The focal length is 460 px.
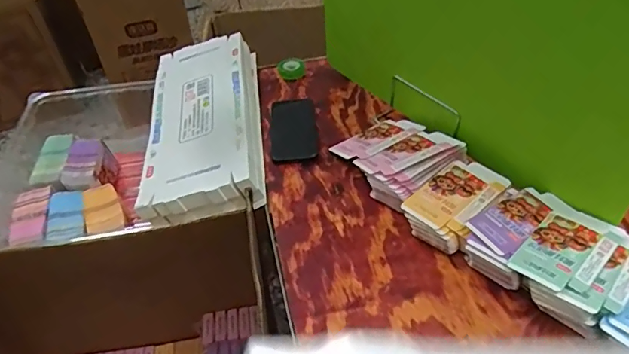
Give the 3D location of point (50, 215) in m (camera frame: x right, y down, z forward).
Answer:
(-0.465, 0.068, 0.803)

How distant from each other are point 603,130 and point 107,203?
96.4 cm

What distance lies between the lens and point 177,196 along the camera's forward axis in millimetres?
686

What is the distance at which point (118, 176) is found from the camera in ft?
3.216

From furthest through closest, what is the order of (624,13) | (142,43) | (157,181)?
(142,43)
(624,13)
(157,181)

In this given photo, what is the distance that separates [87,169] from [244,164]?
370mm

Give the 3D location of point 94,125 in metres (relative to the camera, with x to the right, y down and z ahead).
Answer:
(-0.846, -0.198, 1.756)

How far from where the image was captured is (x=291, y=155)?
30.47 inches

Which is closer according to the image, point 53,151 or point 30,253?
point 30,253

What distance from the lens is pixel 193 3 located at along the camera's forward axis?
2.373 meters

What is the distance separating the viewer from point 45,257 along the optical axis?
2.144 ft

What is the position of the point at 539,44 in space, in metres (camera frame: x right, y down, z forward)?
(0.438, -0.257, 0.905)

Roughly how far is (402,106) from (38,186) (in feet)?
2.291

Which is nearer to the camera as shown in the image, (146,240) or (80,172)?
(146,240)

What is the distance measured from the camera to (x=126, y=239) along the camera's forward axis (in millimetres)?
691

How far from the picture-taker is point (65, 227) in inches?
30.78

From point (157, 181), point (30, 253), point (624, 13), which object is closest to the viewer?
point (30, 253)

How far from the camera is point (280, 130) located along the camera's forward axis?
2.717 ft

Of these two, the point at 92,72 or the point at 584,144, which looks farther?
the point at 92,72

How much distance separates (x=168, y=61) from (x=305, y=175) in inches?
16.97

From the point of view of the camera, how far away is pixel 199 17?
7.849 feet

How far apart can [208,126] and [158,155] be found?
0.317ft

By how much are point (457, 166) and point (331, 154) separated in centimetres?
20.6
